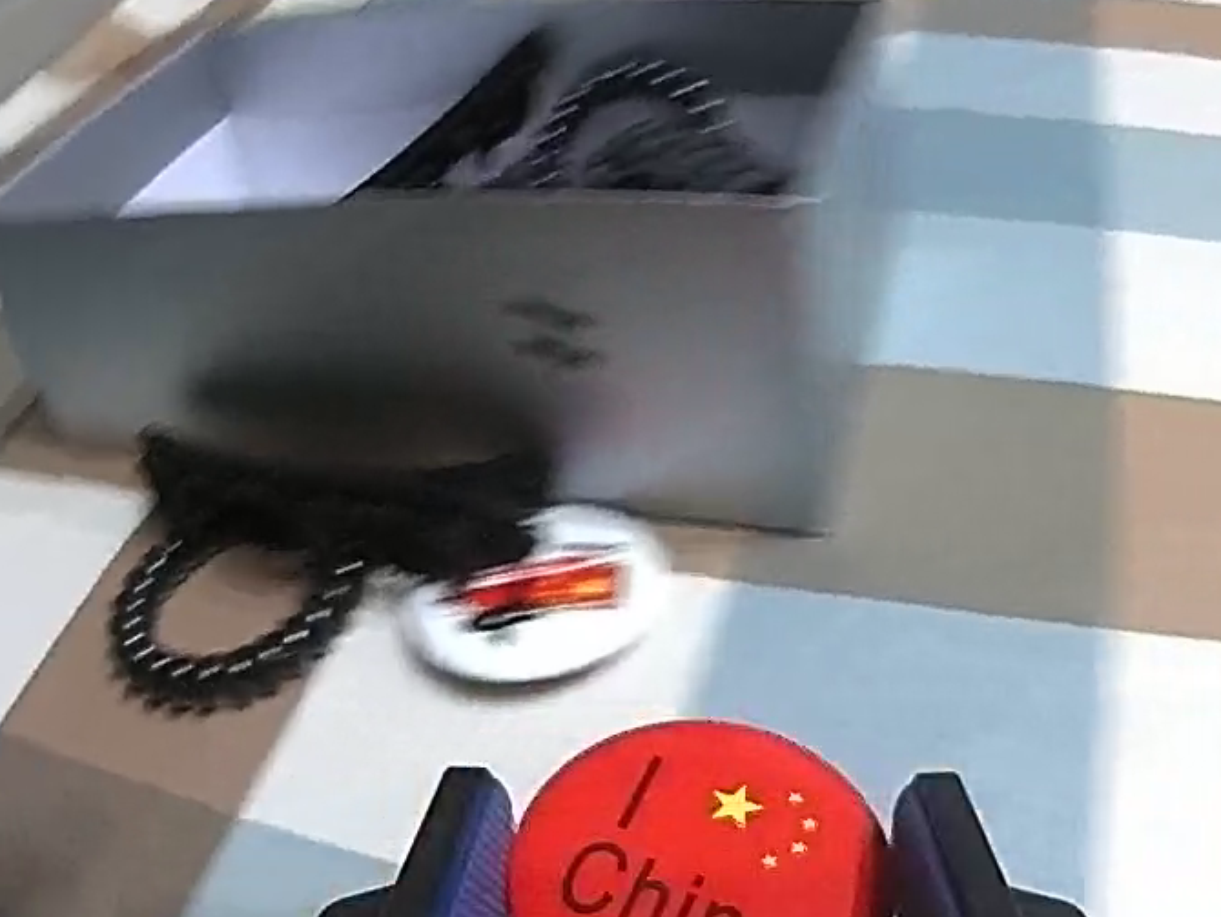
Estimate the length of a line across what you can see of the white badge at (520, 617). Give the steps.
True span ≈ 4.3 cm
Edges: (436, 669), (653, 538)
Span in pixels = √((653 - 436)² + (669 - 538)²) = 253 px
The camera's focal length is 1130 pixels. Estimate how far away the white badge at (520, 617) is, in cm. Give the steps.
Distance = focal length · true span / span in pixels = 1130 · 4.3 / 253 = 19.2 cm
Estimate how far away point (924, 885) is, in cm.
10.3
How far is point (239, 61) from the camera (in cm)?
25.9
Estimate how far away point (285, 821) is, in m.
0.161
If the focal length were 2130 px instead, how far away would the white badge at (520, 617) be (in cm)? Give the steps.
Distance = focal length · true span / span in pixels = 2130 · 4.3 / 253 = 36.2 cm
